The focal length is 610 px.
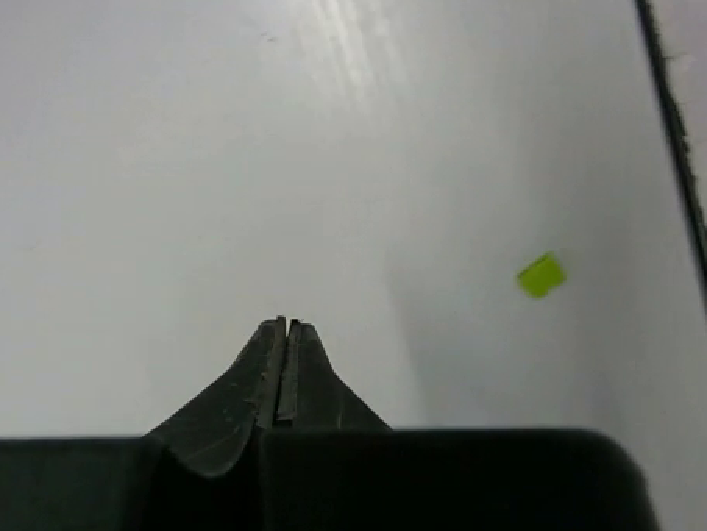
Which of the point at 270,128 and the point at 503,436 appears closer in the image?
the point at 503,436

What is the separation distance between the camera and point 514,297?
0.810 ft

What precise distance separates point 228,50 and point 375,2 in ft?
0.197

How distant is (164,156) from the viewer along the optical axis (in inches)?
9.98

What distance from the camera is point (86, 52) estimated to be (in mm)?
246

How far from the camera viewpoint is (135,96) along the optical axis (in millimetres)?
248

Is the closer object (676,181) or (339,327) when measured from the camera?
(676,181)

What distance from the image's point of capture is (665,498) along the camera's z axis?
0.260 m

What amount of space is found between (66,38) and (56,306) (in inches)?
4.79

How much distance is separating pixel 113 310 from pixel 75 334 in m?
0.026

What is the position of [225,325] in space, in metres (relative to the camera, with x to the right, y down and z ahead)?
(-0.057, 0.027, 0.270)

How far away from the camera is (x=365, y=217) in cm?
24.7

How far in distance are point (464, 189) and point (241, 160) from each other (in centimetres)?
9.0

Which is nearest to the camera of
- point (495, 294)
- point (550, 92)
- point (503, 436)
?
point (503, 436)

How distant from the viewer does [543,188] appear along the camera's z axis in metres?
0.234

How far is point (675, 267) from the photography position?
23.5 cm

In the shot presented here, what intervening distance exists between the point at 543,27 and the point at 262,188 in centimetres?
12.1

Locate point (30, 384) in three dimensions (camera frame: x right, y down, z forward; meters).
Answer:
(-0.162, 0.060, 0.297)

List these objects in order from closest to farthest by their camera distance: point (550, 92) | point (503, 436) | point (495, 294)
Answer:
point (503, 436) < point (550, 92) < point (495, 294)

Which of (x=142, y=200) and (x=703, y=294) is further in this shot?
(x=142, y=200)

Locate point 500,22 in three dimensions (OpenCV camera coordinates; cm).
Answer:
(5.2, -8.7, 22.1)

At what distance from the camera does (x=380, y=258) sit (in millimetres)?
251

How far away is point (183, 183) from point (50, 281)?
8.5cm
